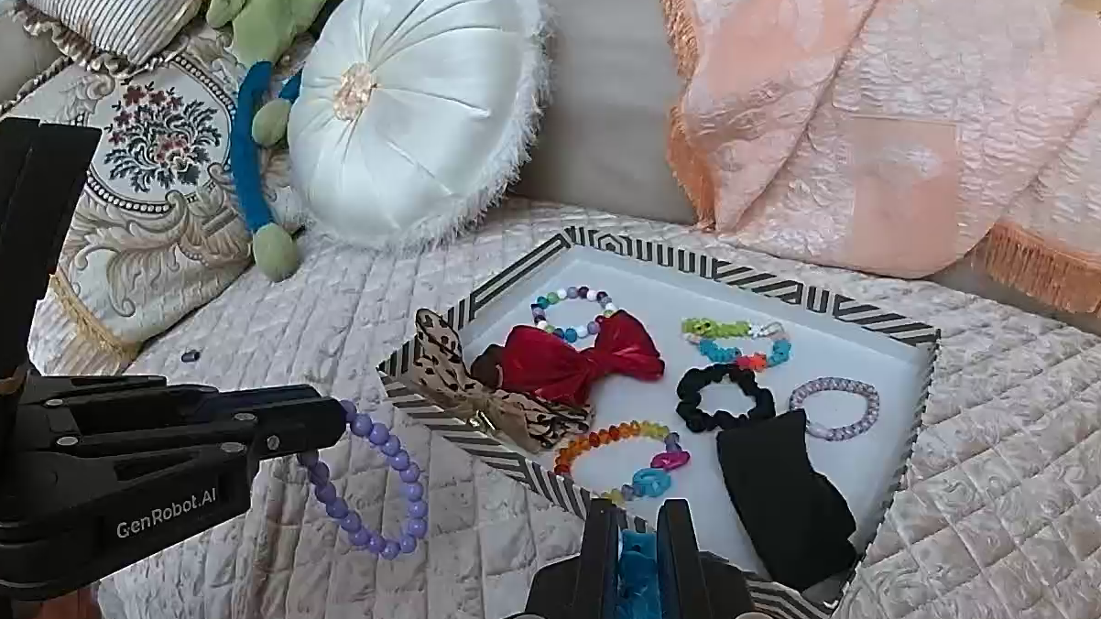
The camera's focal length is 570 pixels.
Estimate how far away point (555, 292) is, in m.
0.472
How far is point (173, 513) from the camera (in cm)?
9.8
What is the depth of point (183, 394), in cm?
15.6
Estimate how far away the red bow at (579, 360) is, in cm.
39.5
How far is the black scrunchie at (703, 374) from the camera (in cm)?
37.2
